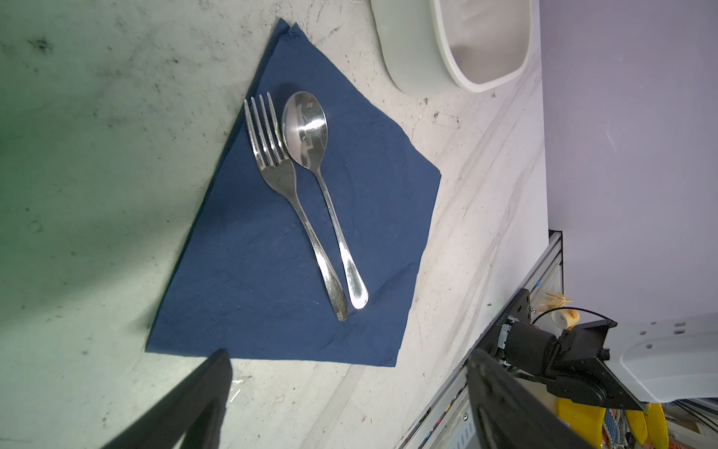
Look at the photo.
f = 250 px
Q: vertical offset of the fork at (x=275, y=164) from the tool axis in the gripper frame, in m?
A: up by 0.044
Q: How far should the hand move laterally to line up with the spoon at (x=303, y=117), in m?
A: left by 0.030
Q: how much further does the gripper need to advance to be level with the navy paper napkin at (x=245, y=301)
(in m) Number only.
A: 0.063
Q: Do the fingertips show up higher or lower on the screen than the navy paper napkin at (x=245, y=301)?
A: lower
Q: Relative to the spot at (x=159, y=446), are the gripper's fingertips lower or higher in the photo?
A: higher
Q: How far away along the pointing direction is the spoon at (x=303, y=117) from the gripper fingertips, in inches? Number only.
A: 4.6
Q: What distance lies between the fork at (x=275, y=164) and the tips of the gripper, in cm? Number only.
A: 12.4
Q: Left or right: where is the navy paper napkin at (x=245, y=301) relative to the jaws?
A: left
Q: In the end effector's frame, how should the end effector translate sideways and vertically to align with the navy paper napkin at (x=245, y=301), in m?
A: left by 0.067, down by 0.028
